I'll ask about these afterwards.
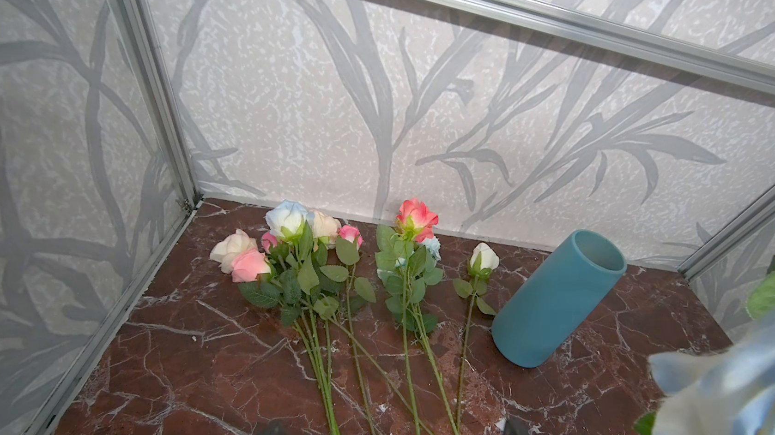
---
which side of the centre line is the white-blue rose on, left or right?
Right

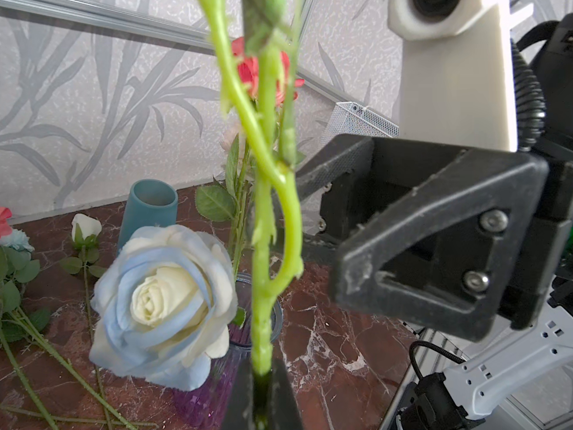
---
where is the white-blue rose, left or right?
Left

